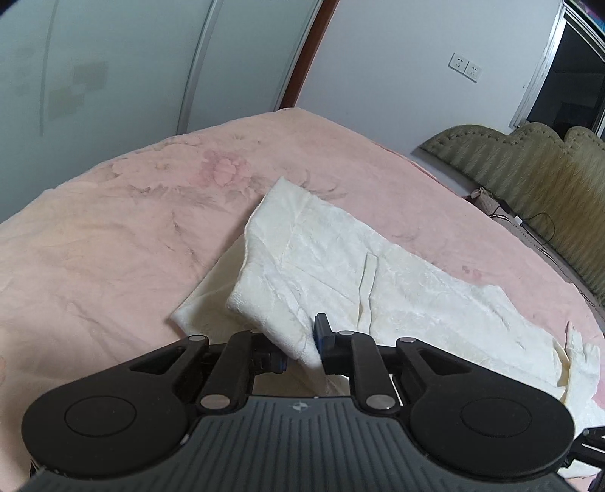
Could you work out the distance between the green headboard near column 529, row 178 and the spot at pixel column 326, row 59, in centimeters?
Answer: Approximately 132.2 cm
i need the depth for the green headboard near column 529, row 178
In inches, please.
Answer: Approximately 44.9 in
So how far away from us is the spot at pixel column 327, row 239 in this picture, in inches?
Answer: Approximately 8.4 in
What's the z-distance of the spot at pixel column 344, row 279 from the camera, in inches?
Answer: Approximately 7.6 in
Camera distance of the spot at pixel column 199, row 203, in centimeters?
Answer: Approximately 21.7 cm
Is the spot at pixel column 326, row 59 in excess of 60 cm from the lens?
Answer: Yes
